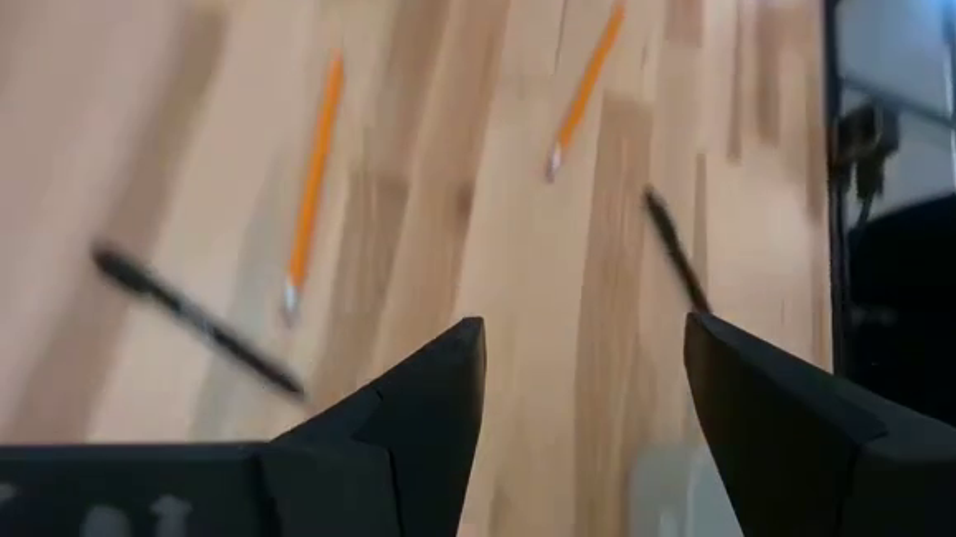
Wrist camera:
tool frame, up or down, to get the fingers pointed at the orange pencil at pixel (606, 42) up
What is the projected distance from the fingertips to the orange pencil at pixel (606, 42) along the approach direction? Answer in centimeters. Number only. 37.4
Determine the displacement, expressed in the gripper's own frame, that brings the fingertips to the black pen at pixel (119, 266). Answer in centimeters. left by 23.6, down by 5.4, forward by 16.9
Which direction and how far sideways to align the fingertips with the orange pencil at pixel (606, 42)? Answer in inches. right by 1.9
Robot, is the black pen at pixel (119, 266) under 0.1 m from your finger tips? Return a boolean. false
